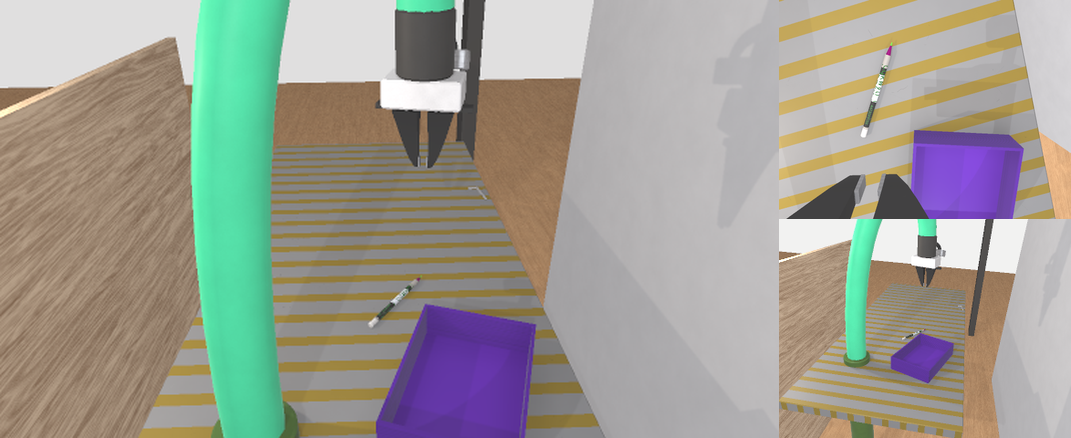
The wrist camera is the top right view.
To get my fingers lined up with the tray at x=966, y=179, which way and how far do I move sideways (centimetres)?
Right: 10 centimetres.
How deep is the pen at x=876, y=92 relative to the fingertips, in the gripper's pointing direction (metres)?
0.21 metres.
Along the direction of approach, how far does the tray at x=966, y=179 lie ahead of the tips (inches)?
8 inches.
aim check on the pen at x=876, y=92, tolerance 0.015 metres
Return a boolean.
False
